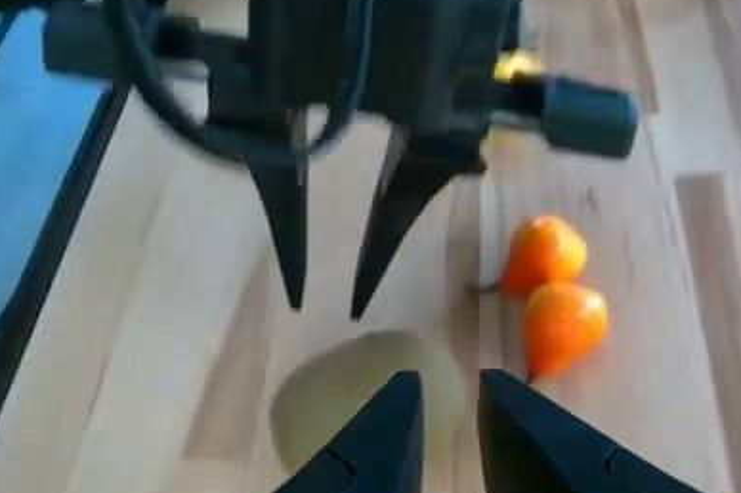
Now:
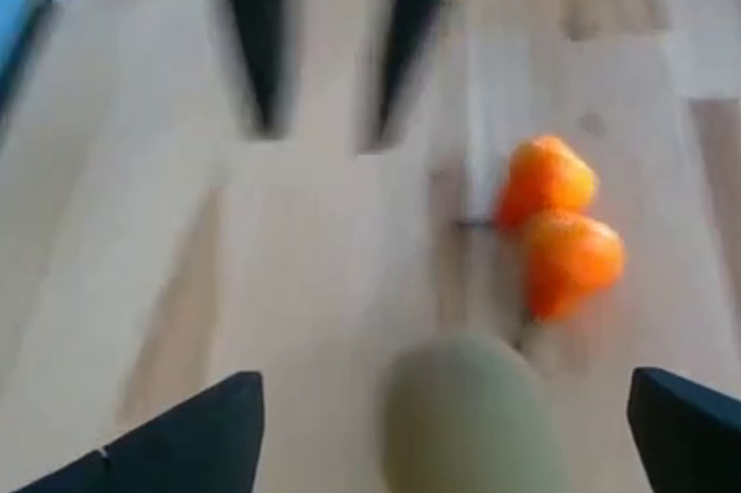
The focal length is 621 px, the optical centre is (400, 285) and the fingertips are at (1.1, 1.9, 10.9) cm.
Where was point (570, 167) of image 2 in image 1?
[564, 244]
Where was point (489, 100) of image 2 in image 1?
[500, 178]
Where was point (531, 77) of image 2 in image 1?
[537, 157]
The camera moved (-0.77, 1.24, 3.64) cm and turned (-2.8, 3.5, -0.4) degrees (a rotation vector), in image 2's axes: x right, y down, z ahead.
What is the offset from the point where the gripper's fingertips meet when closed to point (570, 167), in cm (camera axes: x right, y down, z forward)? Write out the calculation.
Match in image 1: (564, 244)
Lens distortion: small
Corrected for the turn = (564, 244) rotated by (2.8, -3.5, 0.4) degrees = (525, 215)
Shift in y = 215 − 167 = 48 px
Pixels from centre = 215 − 285 = -70 px
Depth = (focal length × move down − pixels from centre × move ahead) ÷ shift = (621 × 1.24 − (-70) × 3.64) ÷ 48 = (770.04 − (-254.8)) ÷ 48 = 1024.84 ÷ 48 = 21.4 cm
Right of the camera = (x − centre x) × depth ÷ focal length = (570 − 400) × 21.4 ÷ 621 = 5.9 cm
Down from the camera = (y − centre y) × depth ÷ focal length = (167 − 285) × 21.4 ÷ 621 = -4.1 cm
Offset = (right, down, depth) − fingertips = (5.9, -4.1, 21.4) − (1.1, 1.9, 10.9) = (4.8, -6.0, 10.5) cm
Between the fingers? no
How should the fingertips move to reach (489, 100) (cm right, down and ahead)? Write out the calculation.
Match in image 1: (500, 178)
Lens distortion: small
Corrected for the turn = (500, 178) rotated by (2.8, -3.5, 0.4) degrees = (463, 148)
Shift in y = 148 − 100 = 48 px
Pixels from centre = 148 − 285 = -137 px
Depth = (focal length × move down − pixels from centre × move ahead) ÷ shift = (621 × 1.24 − (-137) × 3.64) ÷ 48 = (770.04 − (-498.68)) ÷ 48 = 1268.72 ÷ 48 = 26.4 cm
Right of the camera = (x − centre x) × depth ÷ focal length = (489 − 400) × 26.4 ÷ 621 = 3.8 cm
Down from the camera = (y − centre y) × depth ÷ focal length = (100 − 285) × 26.4 ÷ 621 = -7.9 cm
Offset = (right, down, depth) − fingertips = (3.8, -7.9, 26.4) − (1.1, 1.9, 10.9) = (2.7, -9.8, 15.5) cm
Between the fingers? no
